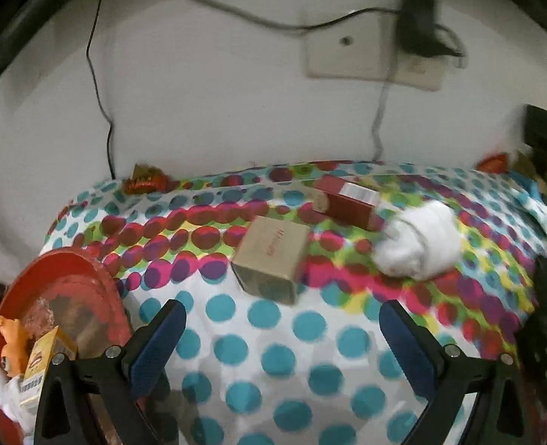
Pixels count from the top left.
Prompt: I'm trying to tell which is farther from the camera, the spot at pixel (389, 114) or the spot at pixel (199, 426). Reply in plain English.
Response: The spot at pixel (389, 114), it's more distant.

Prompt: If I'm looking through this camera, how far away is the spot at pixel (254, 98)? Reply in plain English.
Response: About 9.3 inches.

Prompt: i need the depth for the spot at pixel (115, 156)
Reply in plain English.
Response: The depth is 10.8 inches.

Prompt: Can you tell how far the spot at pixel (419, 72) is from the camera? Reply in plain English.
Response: It's about 7.4 inches away.

